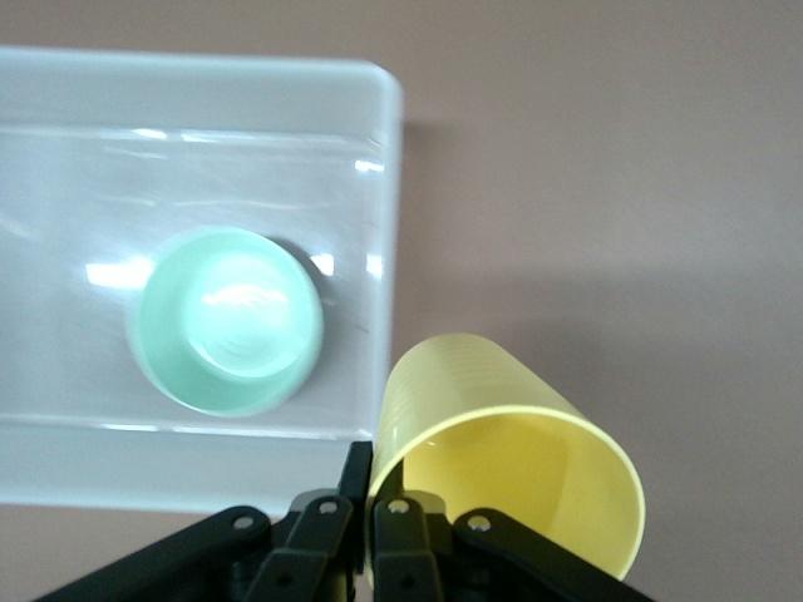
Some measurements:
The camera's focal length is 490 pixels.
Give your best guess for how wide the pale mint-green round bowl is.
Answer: around 12.5 centimeters
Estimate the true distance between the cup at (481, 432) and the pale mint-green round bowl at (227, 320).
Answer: around 22.0 centimeters
